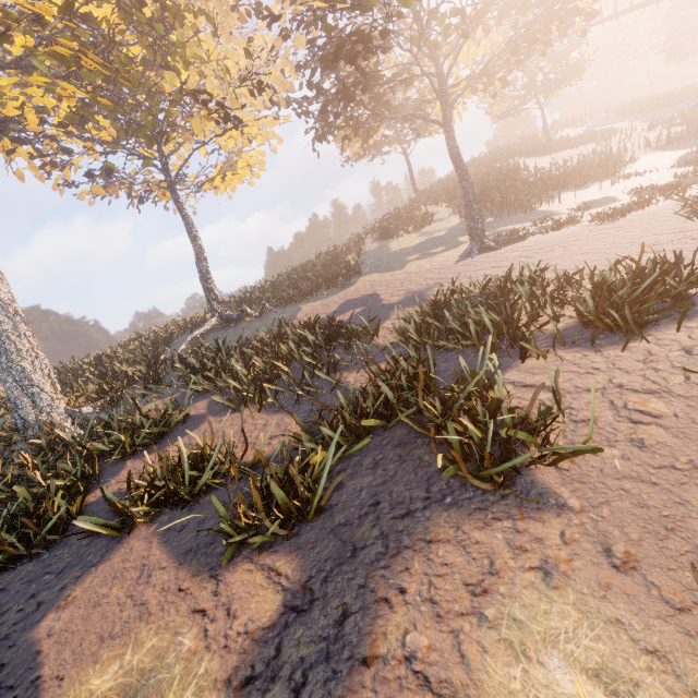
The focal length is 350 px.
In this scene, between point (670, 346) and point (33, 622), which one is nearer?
point (33, 622)

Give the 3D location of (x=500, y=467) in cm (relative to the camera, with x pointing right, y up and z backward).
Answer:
(179, -140, -413)

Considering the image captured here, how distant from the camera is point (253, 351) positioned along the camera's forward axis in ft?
41.4

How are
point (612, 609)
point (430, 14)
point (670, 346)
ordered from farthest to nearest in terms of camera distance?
point (430, 14)
point (670, 346)
point (612, 609)

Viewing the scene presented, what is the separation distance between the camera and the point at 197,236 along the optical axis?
2025cm

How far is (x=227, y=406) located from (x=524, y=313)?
28.0 ft

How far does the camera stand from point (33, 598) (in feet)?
17.4

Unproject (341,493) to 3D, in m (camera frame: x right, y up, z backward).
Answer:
(-0.11, -2.19, -5.29)

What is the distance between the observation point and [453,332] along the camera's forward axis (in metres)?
9.74

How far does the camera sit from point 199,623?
4047 millimetres

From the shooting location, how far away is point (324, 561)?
4277 millimetres

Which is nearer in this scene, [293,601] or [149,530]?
[293,601]

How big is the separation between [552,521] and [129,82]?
19099 millimetres

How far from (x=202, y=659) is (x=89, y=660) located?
157 cm

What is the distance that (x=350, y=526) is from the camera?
465 centimetres

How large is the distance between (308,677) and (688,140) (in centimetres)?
3502

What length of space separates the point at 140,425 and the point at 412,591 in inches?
341

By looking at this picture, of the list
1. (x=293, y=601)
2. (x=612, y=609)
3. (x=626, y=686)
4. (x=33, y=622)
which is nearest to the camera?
(x=626, y=686)

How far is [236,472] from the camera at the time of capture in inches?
185

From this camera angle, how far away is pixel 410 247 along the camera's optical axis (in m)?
24.1

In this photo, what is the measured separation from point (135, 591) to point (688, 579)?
6338 millimetres

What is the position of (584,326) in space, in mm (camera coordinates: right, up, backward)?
(5088, 484, -7555)

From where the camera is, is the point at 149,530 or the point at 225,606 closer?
the point at 225,606
